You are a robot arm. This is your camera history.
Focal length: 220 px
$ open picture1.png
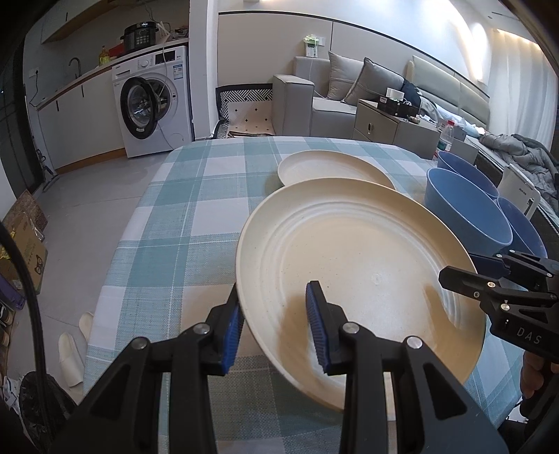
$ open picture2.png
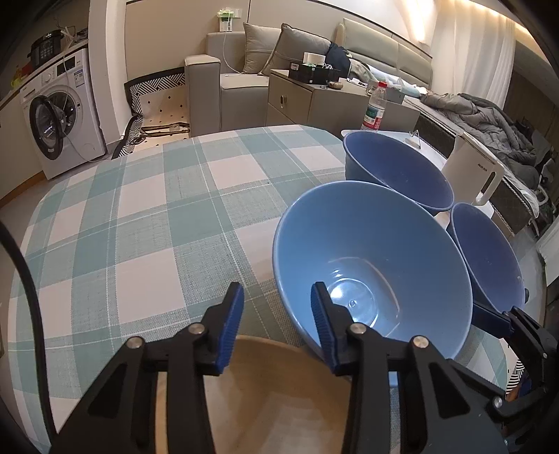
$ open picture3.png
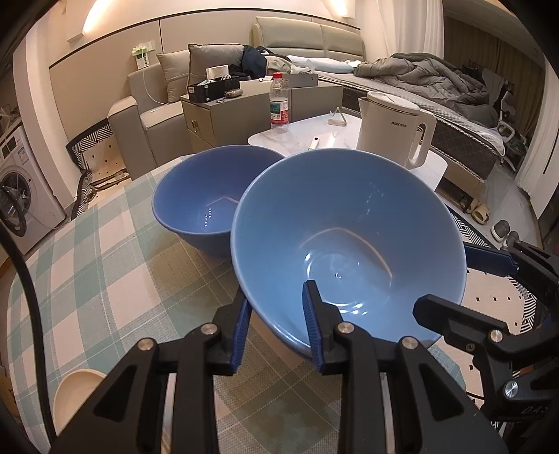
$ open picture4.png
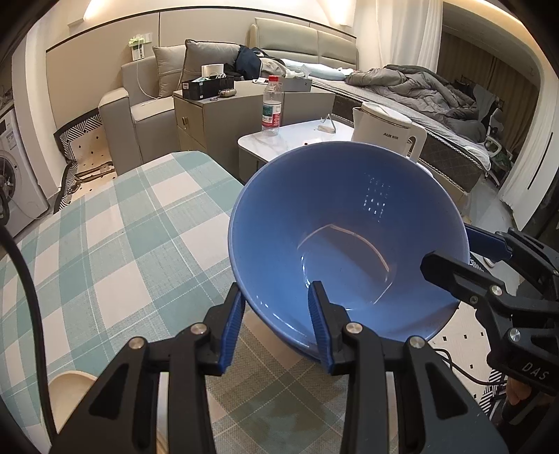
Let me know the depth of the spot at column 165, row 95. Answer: ~48.2 inches
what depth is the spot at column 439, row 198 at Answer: ~5.2 inches
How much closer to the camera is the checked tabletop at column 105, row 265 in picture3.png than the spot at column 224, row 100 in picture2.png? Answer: 31.2 inches
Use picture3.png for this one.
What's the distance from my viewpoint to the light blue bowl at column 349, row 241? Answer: ~7.8 inches
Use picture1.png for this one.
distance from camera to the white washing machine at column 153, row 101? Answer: ~38.0 inches
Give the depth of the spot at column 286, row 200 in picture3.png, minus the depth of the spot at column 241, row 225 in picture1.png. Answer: -3.7 inches
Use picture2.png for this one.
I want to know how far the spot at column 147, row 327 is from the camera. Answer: ~6.2 inches
